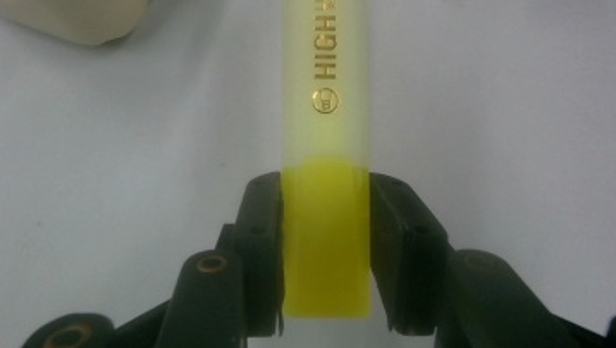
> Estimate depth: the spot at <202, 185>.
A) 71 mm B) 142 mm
B
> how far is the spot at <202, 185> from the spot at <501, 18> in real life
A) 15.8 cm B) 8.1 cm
A
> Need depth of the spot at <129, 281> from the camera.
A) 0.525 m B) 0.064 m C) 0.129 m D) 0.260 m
C
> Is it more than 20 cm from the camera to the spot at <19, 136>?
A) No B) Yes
A
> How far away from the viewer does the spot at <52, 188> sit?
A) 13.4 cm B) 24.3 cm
A
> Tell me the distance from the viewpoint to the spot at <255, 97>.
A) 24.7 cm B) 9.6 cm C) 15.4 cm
C
